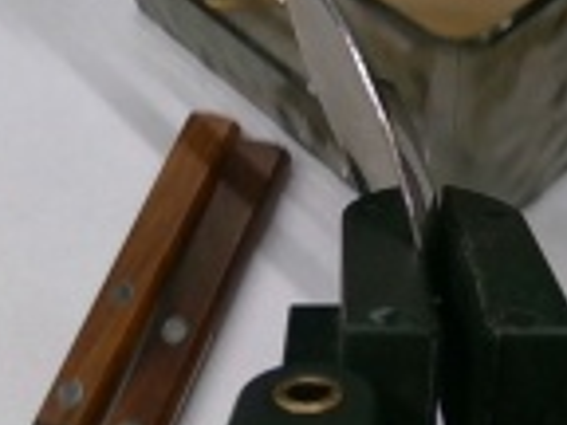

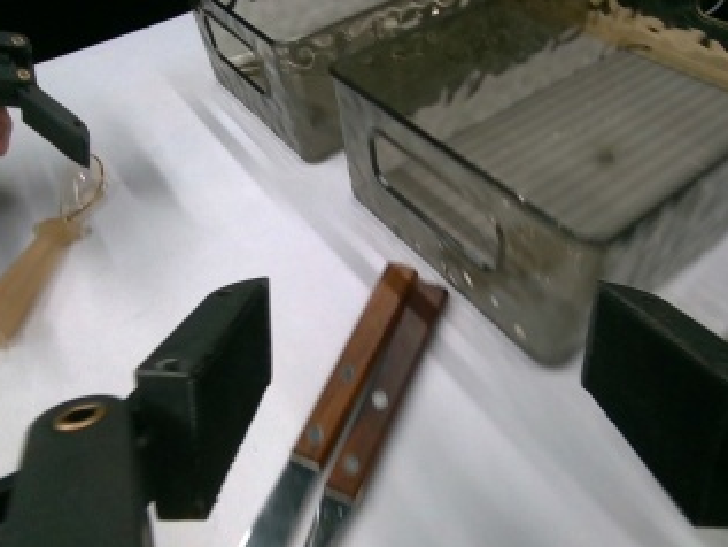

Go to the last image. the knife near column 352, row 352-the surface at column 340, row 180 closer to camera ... the knife near column 352, row 352
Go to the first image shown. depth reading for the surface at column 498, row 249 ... 8.6cm
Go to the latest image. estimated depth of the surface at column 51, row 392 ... 22.4cm
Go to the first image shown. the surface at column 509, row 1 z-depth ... 25.3cm
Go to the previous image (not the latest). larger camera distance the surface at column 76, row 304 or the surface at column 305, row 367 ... the surface at column 76, row 304
